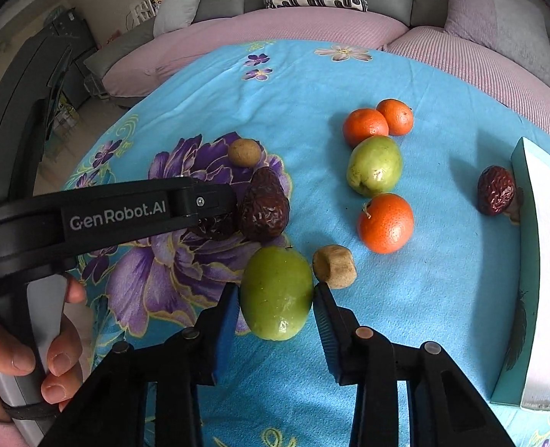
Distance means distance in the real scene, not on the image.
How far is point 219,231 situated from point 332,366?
115 millimetres

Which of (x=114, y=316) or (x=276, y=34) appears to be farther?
(x=276, y=34)

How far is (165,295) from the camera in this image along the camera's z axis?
0.143 meters

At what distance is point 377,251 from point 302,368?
0.252ft

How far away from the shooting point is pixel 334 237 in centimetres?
14.4

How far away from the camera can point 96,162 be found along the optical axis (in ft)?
0.825

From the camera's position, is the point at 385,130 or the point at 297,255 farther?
the point at 385,130

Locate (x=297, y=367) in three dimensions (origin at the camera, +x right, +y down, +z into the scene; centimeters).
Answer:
(1.2, 7.7, 10.8)

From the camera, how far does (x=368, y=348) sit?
0.217ft

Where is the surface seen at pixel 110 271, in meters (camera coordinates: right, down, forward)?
(-0.139, 0.040, 0.161)

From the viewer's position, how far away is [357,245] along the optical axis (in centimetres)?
13.9

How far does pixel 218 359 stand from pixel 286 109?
226 millimetres

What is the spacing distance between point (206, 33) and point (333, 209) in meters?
0.797

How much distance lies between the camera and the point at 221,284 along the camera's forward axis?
143 mm

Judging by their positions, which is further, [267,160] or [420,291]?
[267,160]

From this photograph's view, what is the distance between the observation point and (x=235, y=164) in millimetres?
184

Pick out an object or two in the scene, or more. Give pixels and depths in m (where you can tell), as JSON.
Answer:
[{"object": "date", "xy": [496, 189]}, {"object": "round tan fruit", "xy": [244, 152], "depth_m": 0.175}, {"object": "green fruit", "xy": [277, 293], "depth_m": 0.104}, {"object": "teal box", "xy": [543, 264]}]

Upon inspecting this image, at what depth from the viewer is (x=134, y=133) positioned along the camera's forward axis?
25.6 cm
